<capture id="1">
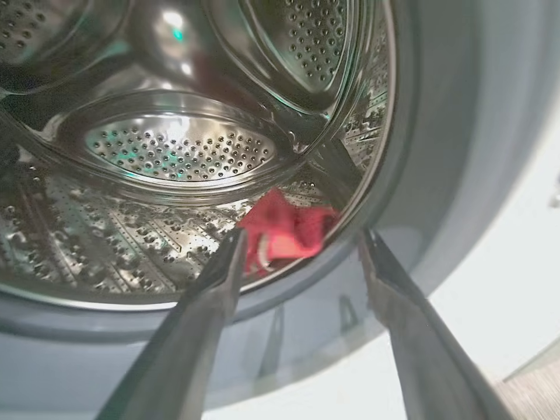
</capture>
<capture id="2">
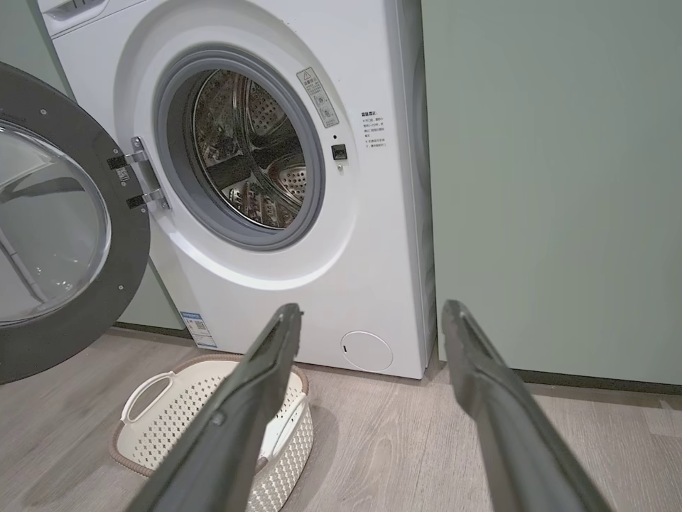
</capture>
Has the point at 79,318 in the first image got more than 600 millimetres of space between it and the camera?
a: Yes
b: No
b
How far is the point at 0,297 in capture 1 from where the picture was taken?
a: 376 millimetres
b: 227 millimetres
b
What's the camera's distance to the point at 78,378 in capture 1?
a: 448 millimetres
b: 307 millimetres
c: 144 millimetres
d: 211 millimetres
d
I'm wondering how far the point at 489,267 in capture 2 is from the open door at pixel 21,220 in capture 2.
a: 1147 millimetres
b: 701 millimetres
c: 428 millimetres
b
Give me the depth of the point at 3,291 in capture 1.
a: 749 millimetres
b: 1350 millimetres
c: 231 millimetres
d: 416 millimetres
c
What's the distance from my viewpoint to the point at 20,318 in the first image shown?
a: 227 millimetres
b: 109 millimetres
a
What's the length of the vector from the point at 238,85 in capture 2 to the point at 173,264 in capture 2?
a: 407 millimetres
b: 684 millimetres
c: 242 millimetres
a
